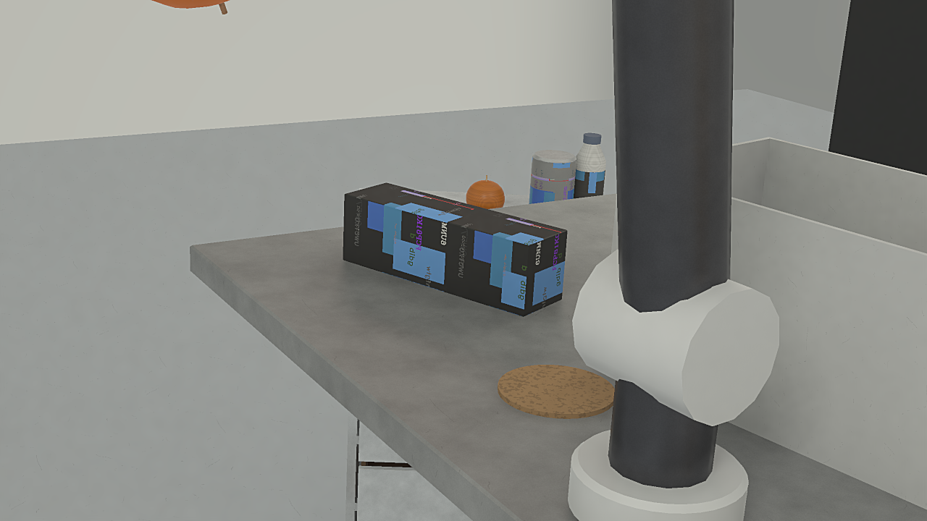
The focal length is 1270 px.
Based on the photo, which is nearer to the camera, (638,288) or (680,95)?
(680,95)

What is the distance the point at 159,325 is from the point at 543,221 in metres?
2.163

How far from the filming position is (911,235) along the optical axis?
3.392ft

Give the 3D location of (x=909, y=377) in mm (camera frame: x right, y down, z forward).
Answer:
(295, 77, 838)

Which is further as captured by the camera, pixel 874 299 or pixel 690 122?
pixel 874 299

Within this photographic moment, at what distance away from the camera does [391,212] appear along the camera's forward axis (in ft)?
3.982

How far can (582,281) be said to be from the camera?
4.091 ft

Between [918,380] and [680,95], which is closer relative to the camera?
[680,95]

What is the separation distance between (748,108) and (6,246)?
13.278 feet

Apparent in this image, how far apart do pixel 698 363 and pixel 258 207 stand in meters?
3.850

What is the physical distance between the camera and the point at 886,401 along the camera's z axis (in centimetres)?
85.5

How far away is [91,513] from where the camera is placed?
2.467 m

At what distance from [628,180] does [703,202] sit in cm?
4.4

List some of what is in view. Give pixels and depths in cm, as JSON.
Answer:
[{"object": "box", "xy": [455, 247], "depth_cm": 117.5}]

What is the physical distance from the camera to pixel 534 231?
1159 millimetres

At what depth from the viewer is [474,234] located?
115.8cm

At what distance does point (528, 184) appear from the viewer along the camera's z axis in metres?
4.967

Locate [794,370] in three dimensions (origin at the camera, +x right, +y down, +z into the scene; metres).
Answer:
(0.236, 0.078, 0.906)
